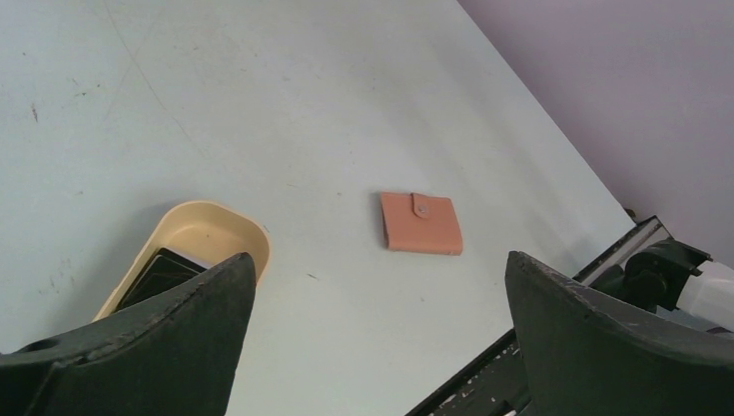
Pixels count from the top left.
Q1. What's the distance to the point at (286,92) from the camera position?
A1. about 57.7 centimetres

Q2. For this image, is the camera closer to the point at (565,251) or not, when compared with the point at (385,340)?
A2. no

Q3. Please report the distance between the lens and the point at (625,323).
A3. about 8.0 centimetres

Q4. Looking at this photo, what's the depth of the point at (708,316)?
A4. about 47.0 centimetres

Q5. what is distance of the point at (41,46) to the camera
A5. about 47.0 centimetres

